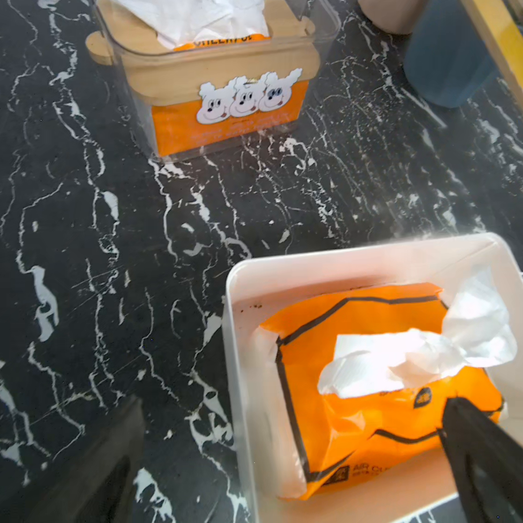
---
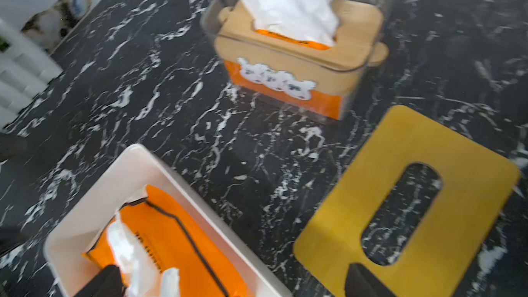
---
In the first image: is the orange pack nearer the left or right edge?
right
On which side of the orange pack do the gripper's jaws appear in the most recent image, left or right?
right
